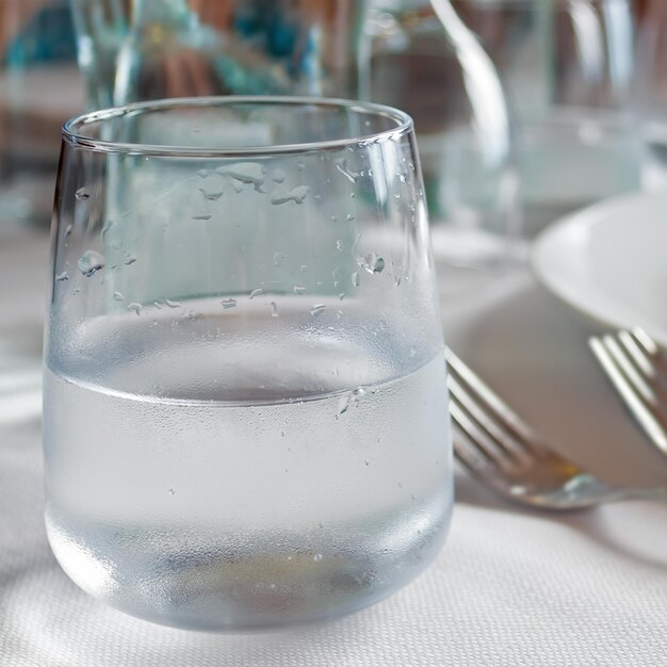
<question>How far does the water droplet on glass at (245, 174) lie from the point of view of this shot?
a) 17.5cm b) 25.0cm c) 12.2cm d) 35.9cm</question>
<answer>d</answer>
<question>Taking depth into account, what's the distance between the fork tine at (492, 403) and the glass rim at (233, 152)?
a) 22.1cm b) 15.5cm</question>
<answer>b</answer>
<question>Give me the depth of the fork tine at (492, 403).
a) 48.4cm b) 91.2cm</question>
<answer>a</answer>
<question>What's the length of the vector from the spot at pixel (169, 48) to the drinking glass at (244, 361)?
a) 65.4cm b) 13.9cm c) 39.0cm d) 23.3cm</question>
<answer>d</answer>
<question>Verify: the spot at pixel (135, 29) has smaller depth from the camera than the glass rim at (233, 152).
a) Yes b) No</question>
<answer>b</answer>
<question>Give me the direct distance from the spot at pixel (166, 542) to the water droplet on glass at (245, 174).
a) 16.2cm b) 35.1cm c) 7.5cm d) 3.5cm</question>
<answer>c</answer>
